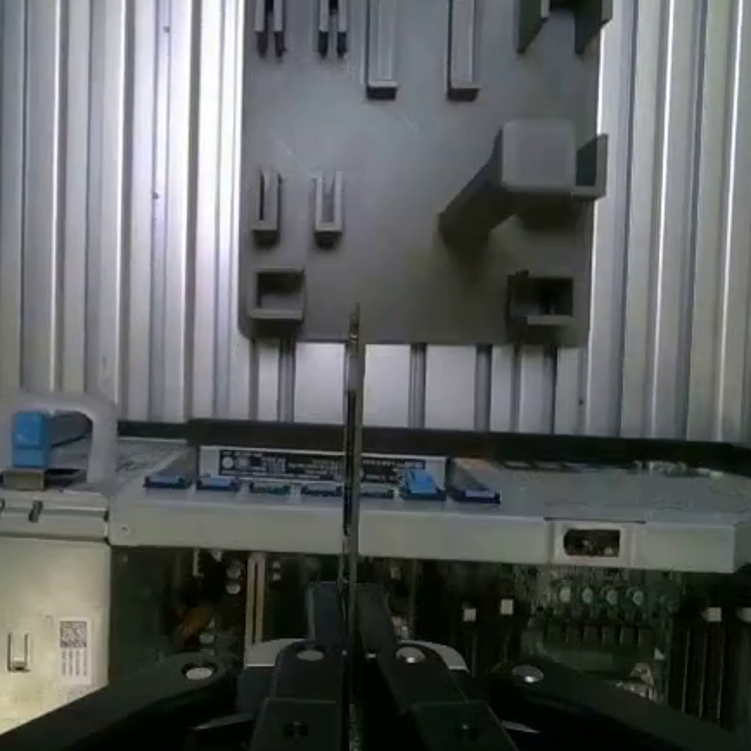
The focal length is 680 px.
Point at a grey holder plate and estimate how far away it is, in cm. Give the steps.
Pixel: (369, 139)
Opposite edges: (243, 150), (605, 159)
Span in the image = sqrt((605 - 243)**2 + (159 - 150)**2) = 362 px
Physical span ~ 20.1 cm
Distance = focal length * physical span / span in the image = 680 * 20.1 / 362 = 37.8 cm
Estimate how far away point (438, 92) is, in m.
0.395
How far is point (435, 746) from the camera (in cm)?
8.0
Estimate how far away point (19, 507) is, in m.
0.247
